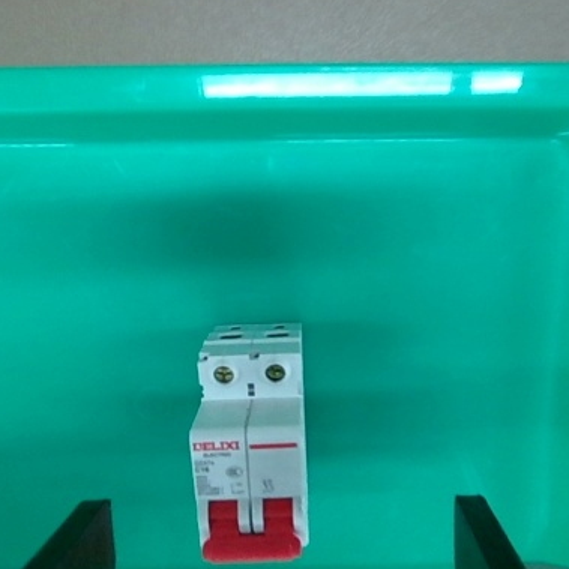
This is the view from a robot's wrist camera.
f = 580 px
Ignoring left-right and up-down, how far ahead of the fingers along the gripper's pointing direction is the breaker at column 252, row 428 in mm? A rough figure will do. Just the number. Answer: 23
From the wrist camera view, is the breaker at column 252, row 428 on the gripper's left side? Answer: Yes
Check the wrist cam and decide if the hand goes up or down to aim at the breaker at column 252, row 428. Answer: up
